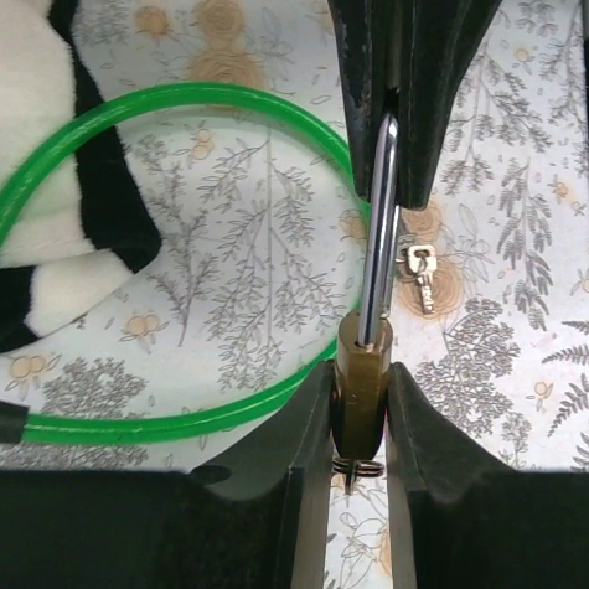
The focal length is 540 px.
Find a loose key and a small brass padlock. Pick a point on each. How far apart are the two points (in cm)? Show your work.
Loose key: pixel (420, 275), depth ≈ 31.3 cm
Small brass padlock: pixel (363, 372), depth ≈ 11.5 cm
Gap across the image ≈ 4.4 cm
Depth gap = 31.3 - 11.5 = 19.8 cm
Total distance = √(gap across the image² + depth gap²) = √(4.4² + 19.8²) = 20.3 cm
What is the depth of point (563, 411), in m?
0.32
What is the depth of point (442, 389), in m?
0.31
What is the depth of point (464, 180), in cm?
33.2
